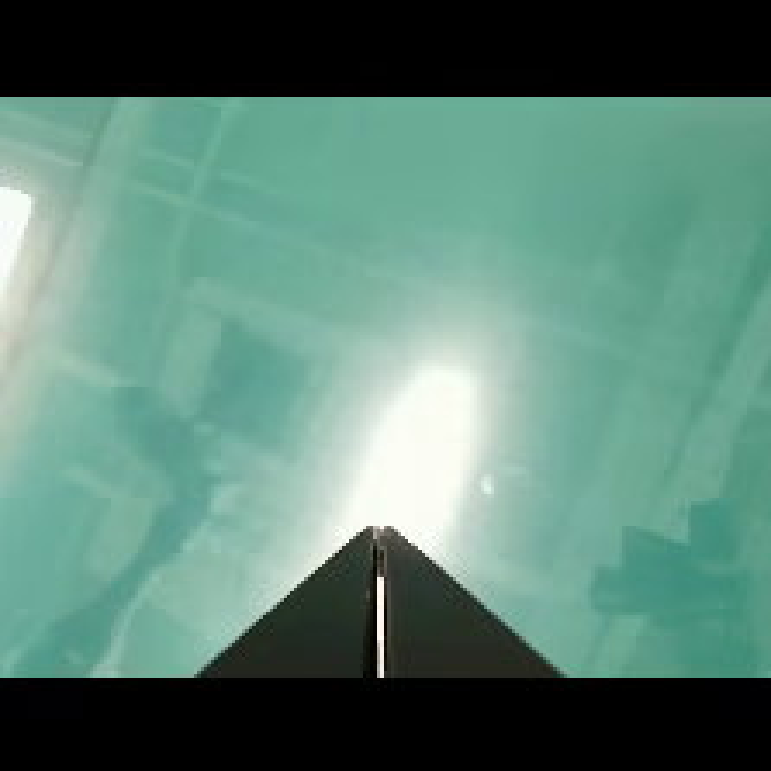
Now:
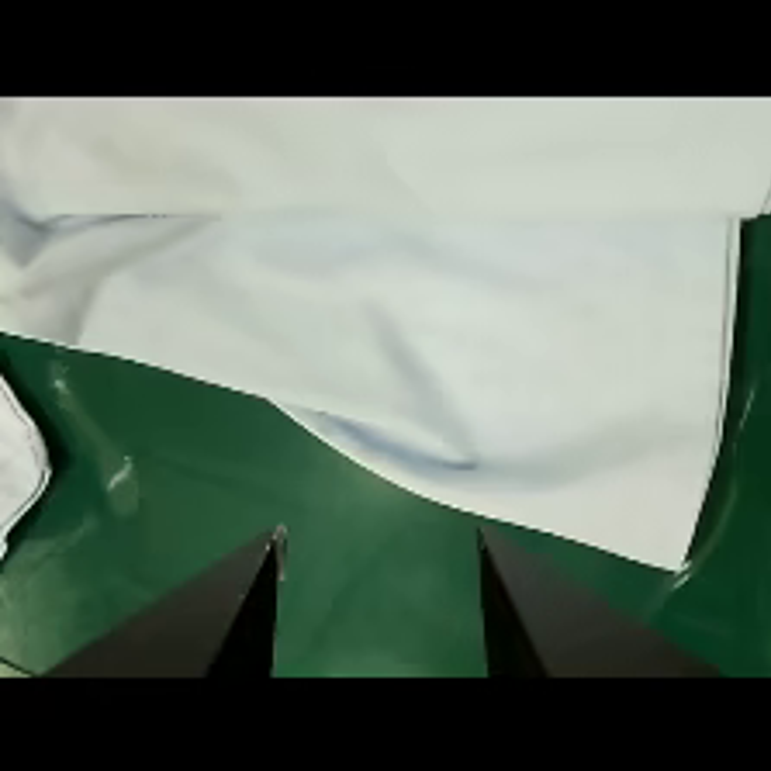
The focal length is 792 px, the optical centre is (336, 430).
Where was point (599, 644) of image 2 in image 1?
on the gripper
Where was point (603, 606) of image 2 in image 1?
on the gripper
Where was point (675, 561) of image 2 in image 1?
out of view
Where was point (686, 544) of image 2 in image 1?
out of view
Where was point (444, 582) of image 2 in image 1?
out of view
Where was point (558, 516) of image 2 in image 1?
out of view
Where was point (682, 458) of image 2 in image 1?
out of view
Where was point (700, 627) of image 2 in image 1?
out of view
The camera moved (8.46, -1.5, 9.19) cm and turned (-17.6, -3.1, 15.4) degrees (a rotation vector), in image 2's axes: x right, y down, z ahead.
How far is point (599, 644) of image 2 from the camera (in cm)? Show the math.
In image 1: it moves with the camera, so can't triangulate
Depth: about 11.6 cm
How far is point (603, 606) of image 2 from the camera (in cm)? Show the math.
In image 1: it moves with the camera, so can't triangulate
Depth: about 13.1 cm
